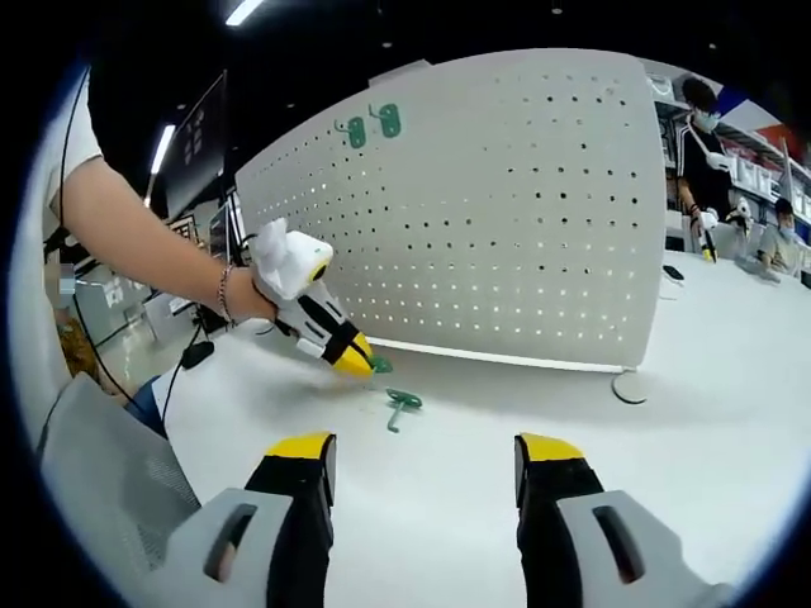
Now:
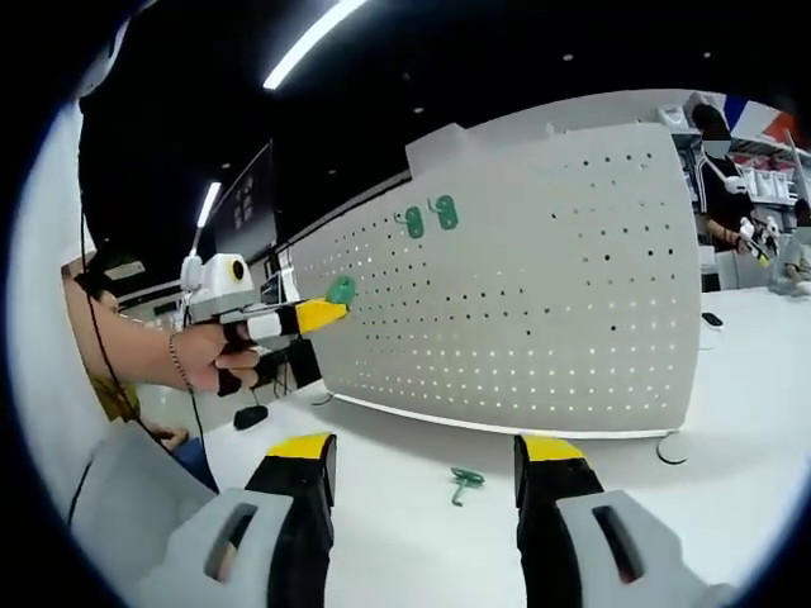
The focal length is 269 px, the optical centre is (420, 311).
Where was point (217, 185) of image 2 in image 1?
[171, 128]
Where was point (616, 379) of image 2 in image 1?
[567, 302]
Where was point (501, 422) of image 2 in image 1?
[443, 343]
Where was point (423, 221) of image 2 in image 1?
[366, 130]
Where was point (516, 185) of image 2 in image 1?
[466, 94]
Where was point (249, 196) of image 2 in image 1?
[199, 129]
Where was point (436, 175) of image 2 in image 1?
[384, 87]
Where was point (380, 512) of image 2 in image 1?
hidden
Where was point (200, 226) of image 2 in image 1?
[154, 172]
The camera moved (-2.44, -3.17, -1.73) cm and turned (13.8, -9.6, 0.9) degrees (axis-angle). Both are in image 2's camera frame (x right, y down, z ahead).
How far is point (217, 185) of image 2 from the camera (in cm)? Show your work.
In image 1: (171, 128)
Lens distortion: too large to triangulate
Depth ≈ 229.1 cm
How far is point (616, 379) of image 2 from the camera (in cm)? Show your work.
In image 1: (567, 302)
Lens distortion: too large to triangulate
Depth ≈ 24.6 cm
